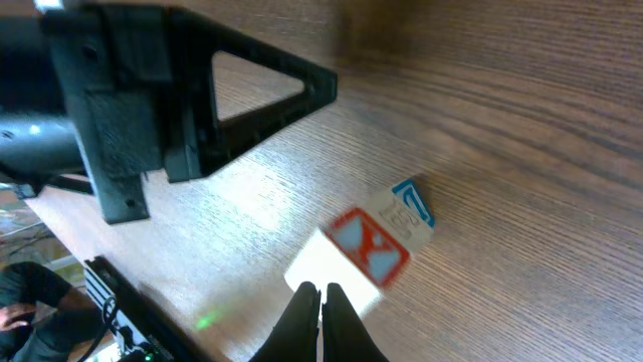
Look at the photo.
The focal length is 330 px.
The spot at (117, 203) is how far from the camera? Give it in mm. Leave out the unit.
105

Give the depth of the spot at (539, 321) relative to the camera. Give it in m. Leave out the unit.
0.162

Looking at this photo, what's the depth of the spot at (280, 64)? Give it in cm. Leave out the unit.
14.3

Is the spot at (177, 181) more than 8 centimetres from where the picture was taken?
yes

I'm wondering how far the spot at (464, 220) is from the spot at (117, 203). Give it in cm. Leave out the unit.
15.9

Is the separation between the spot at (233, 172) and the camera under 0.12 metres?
no

